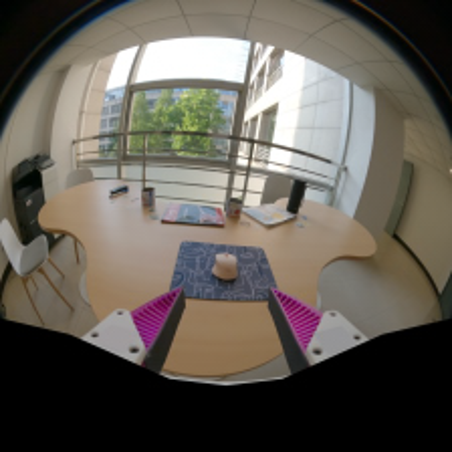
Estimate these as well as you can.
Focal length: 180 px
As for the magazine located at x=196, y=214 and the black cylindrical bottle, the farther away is the black cylindrical bottle.
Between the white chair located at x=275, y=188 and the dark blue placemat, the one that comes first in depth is the dark blue placemat.
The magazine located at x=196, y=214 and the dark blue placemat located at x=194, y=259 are 32.1 centimeters apart.
